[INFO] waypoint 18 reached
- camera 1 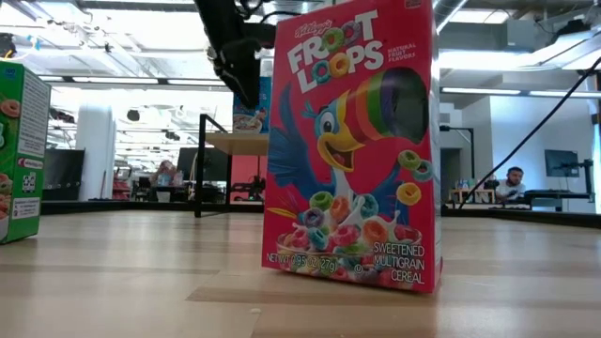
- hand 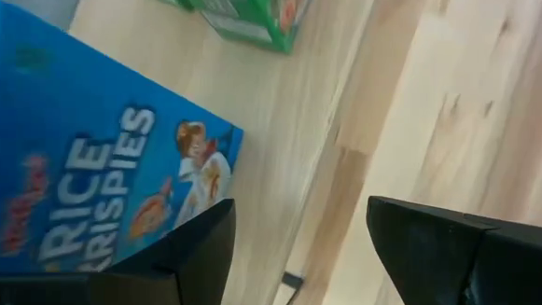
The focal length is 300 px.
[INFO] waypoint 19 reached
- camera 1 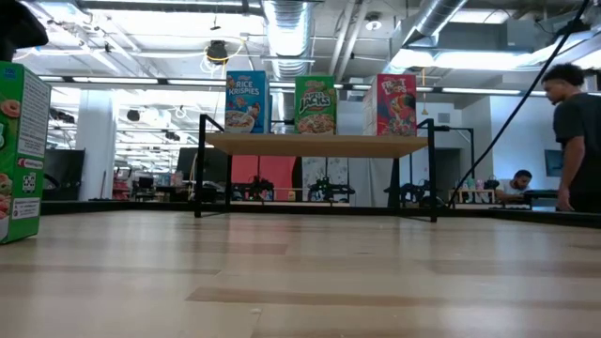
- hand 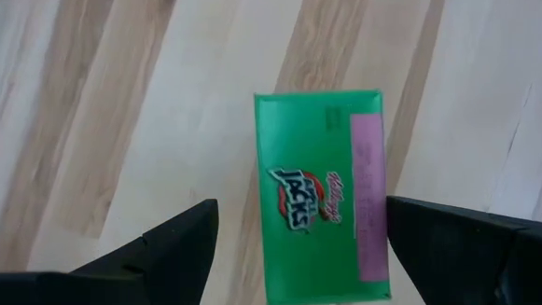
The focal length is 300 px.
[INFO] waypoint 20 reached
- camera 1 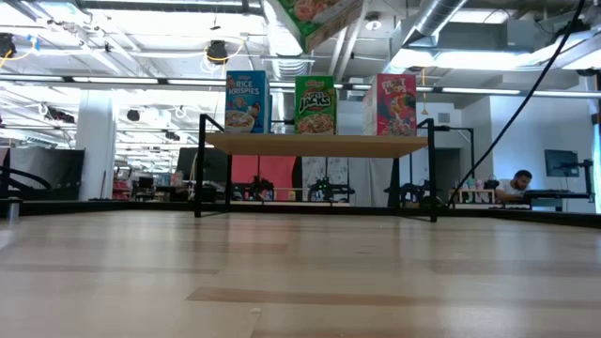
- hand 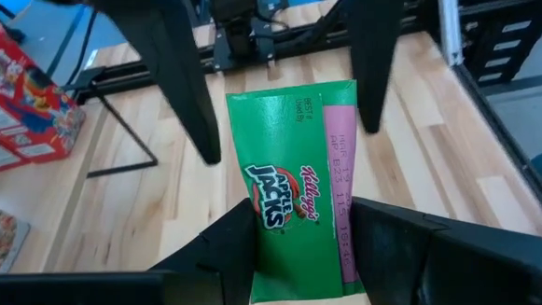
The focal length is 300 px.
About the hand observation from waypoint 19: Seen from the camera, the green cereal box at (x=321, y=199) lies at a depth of 96 mm.
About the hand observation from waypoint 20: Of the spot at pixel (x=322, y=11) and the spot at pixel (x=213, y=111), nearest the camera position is the spot at pixel (x=213, y=111).
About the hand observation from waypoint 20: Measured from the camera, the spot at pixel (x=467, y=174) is 407 mm away.
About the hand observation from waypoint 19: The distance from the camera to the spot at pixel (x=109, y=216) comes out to 211 mm.
